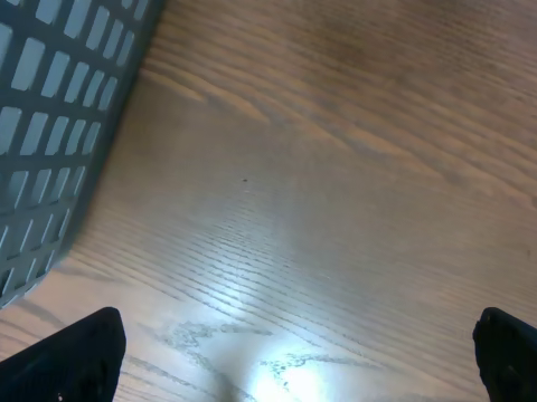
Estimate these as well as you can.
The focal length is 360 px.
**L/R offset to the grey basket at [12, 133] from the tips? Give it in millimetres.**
146 mm to the left.

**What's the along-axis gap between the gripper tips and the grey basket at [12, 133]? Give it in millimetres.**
111 mm.

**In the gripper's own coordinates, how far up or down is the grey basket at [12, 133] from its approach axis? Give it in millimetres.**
22 mm up.

